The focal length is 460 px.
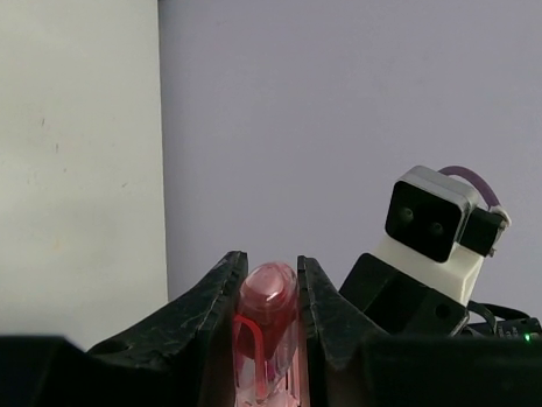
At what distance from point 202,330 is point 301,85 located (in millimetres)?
771

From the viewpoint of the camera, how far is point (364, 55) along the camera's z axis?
791mm

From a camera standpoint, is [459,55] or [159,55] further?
[159,55]

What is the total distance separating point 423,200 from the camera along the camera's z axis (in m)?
0.235

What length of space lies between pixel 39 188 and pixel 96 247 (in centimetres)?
12.7

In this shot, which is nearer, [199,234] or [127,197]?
[127,197]

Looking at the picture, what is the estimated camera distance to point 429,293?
22.2 cm

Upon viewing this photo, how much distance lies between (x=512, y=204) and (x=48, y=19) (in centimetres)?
71.3

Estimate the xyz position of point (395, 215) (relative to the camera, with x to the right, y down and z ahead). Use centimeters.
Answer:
(6.8, 0.6, 24.7)

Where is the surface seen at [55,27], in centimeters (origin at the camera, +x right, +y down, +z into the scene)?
(-27.2, -22.2, 58.9)

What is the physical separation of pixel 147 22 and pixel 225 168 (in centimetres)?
28.6

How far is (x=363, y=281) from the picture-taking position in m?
0.235

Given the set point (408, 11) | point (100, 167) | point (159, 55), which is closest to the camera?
point (100, 167)

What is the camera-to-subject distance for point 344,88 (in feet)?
2.621

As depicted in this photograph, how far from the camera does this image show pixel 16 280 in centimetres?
50.7

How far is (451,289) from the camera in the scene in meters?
0.234

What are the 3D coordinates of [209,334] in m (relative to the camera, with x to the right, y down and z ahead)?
(-0.012, 0.025, 0.088)

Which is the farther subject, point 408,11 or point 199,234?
point 199,234

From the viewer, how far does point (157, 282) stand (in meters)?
0.800

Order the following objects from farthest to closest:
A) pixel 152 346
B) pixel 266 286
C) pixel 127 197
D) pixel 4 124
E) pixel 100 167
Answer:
pixel 127 197
pixel 100 167
pixel 4 124
pixel 266 286
pixel 152 346

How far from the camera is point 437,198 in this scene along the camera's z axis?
0.230 metres

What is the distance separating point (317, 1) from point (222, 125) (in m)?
0.278

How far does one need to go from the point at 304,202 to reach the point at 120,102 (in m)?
0.344
